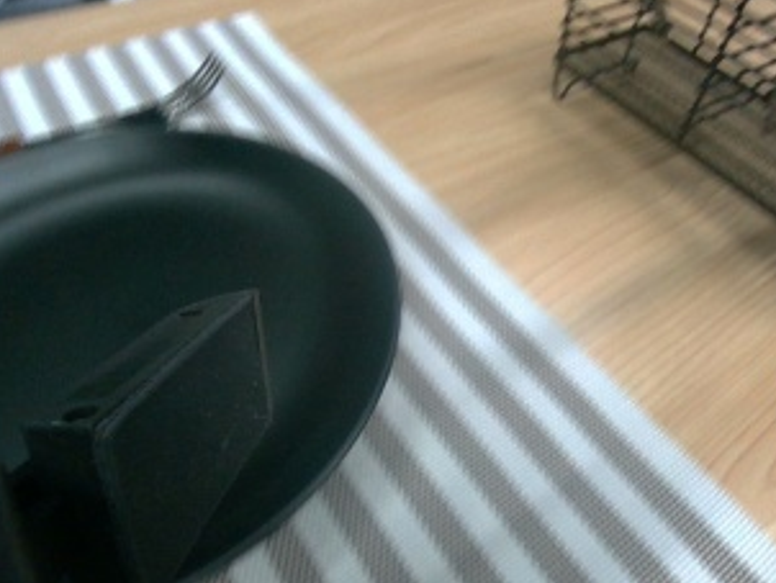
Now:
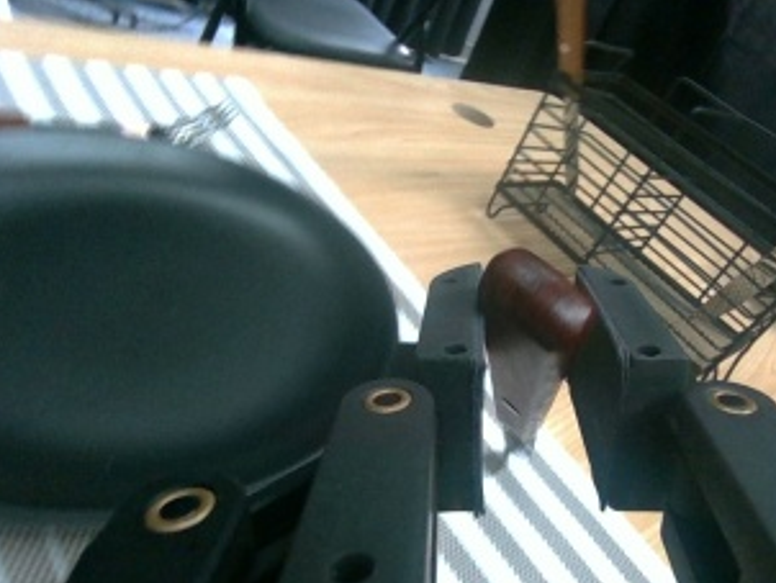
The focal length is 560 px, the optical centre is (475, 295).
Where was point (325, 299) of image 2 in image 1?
[325, 280]
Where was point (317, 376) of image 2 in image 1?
[313, 386]
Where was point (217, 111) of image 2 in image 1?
[220, 63]
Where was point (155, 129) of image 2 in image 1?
[153, 109]
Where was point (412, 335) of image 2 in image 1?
[446, 295]
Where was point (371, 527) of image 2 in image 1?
on the gripper
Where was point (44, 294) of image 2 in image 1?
[29, 345]
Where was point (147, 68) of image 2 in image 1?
[148, 35]
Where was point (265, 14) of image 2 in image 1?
out of view
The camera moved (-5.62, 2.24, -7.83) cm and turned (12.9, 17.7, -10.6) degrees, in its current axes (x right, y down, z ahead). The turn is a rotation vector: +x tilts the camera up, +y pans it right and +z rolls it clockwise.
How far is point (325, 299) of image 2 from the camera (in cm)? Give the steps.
Match in image 1: (325, 280)
Lens distortion: small
Corrected for the turn = (325, 280) rotated by (-12.9, -17.7, 10.6) degrees = (106, 365)
Shift in x = 106 - 325 = -219 px
Pixels from centre = 106 - 475 = -369 px
Depth = (focal length · move right - pixels from centre · move ahead) / shift = (560 · (-5.62) - (-369) · (-7.83)) / (-219) = (-3147.2 - 2889.27) / (-219) = -6036.47 / (-219) = 27.6 cm
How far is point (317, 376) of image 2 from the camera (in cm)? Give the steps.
Match in image 1: (313, 386)
Lens distortion: small
Corrected for the turn = (313, 386) rotated by (-12.9, -17.7, 10.6) degrees = (49, 492)
Shift in x = 49 - 317 = -268 px
Pixels from centre = 49 - 475 = -426 px
Depth = (focal length · move right - pixels from centre · move ahead) / shift = (560 · (-5.62) - (-426) · (-7.83)) / (-268) = (-3147.2 - 3335.58) / (-268) = -6482.78 / (-268) = 24.2 cm
